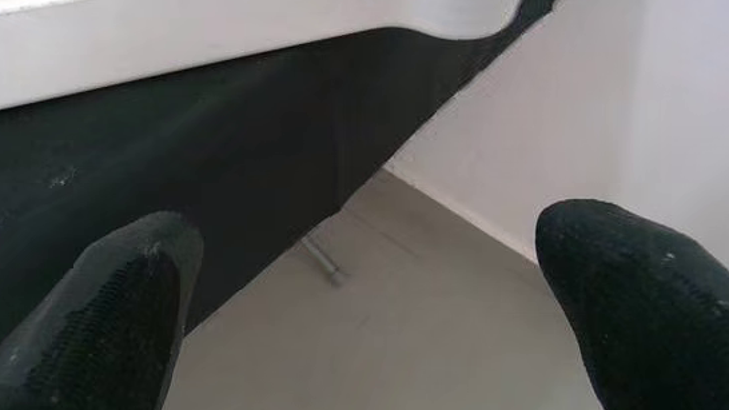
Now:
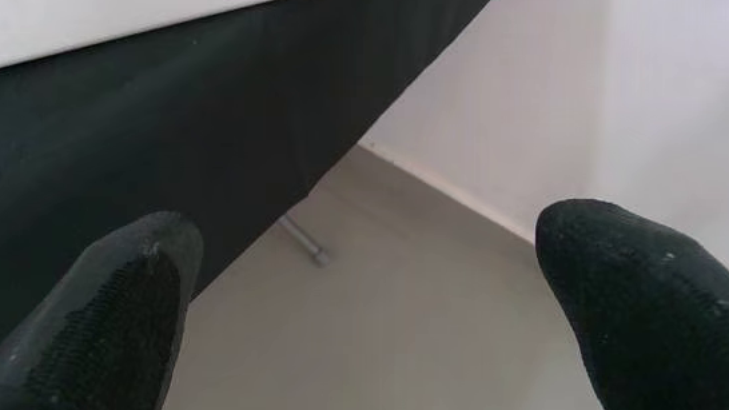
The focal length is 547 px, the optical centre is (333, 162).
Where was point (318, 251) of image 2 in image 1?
[334, 271]
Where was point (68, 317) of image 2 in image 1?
on the gripper
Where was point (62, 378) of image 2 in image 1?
on the gripper
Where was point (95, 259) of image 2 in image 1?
on the gripper
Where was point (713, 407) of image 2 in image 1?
on the gripper
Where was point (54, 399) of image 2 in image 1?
on the gripper
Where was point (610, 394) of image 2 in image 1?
on the gripper
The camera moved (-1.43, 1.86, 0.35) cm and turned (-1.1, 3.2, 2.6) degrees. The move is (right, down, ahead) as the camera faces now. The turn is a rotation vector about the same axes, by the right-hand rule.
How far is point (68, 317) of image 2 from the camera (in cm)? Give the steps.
Match in image 1: it moves with the camera, so can't triangulate
Depth: about 6.5 cm
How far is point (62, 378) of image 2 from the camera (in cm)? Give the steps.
Match in image 1: it moves with the camera, so can't triangulate
Depth: about 5.9 cm
